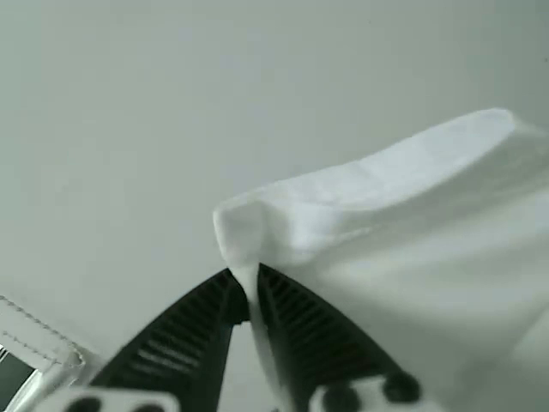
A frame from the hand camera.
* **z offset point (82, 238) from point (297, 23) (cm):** 7.6
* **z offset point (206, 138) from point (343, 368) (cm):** 35.4
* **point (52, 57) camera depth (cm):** 43.0
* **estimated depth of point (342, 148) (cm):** 43.5
